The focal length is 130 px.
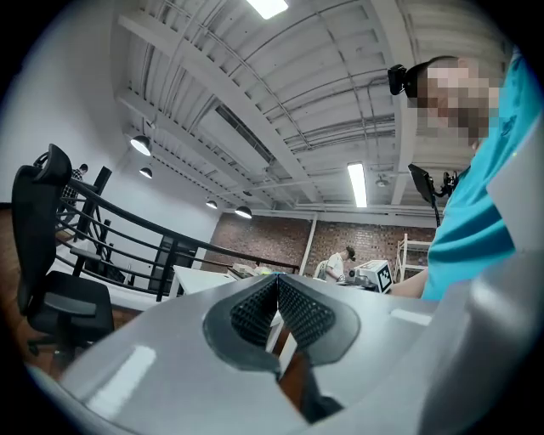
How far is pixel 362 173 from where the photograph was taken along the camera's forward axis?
165.1cm

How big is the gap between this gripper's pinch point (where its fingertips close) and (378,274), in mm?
310

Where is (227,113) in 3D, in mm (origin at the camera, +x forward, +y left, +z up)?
(2025, 940, 1824)

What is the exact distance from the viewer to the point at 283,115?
186.5 cm

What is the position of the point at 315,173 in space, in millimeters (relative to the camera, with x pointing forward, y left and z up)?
(2789, -893, 794)

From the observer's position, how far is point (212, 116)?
6.506ft

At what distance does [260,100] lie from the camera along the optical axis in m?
1.700

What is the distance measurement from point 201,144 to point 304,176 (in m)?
2.757

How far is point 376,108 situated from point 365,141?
0.585 m

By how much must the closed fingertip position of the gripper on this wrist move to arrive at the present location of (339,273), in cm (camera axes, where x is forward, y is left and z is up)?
(146.4, -87.6, -86.8)

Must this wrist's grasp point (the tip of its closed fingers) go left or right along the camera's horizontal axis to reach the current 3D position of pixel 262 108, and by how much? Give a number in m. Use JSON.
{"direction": "left", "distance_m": 0.249}

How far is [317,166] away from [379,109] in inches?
62.72

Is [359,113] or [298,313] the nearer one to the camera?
[298,313]

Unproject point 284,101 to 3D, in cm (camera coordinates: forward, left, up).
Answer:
(163.9, -12.0, 166.3)

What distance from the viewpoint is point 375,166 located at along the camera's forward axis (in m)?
2.050

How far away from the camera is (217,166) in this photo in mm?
3170

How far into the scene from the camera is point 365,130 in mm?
1590

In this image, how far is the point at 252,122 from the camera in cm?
188.5

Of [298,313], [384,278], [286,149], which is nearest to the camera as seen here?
[298,313]

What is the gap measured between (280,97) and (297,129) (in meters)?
0.607

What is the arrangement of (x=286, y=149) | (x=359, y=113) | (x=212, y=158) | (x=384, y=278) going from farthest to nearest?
1. (x=212, y=158)
2. (x=286, y=149)
3. (x=359, y=113)
4. (x=384, y=278)

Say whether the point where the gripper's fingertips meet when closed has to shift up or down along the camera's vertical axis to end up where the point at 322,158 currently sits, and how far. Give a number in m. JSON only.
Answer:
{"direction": "up", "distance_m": 1.061}

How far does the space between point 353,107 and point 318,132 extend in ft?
2.330

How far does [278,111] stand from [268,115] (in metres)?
0.197

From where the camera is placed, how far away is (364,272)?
0.918ft
